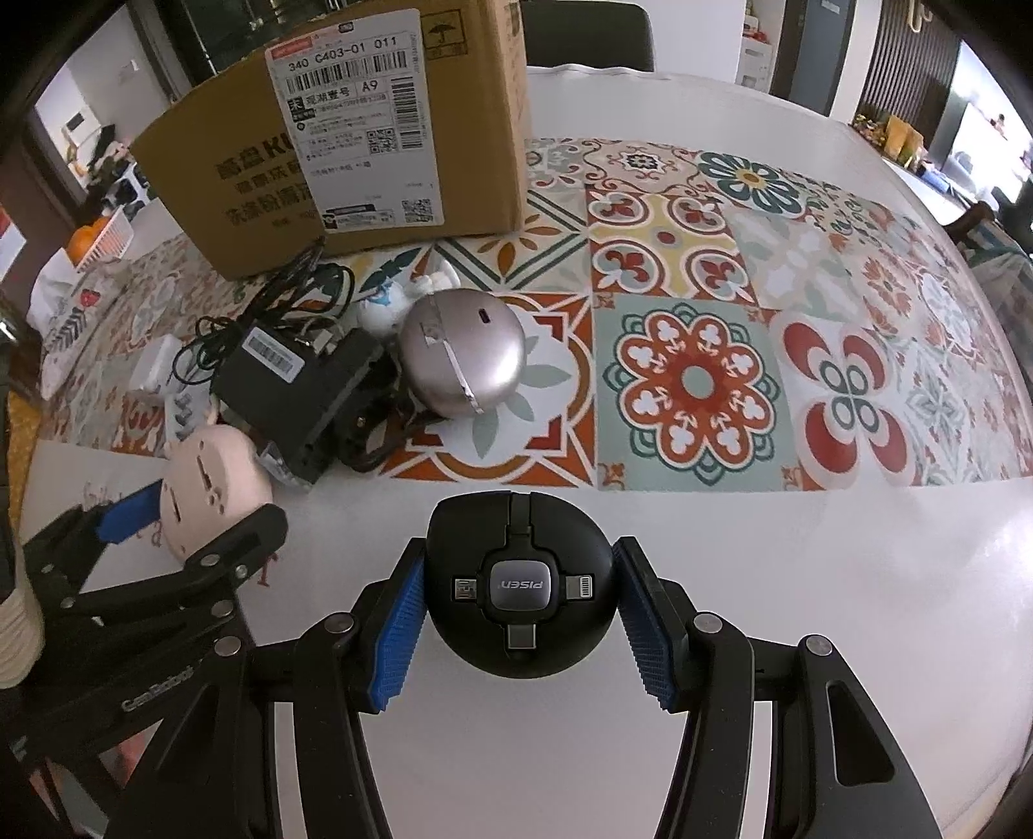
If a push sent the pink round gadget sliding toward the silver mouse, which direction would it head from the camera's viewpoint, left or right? Right
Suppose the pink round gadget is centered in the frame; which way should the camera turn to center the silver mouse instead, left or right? Right
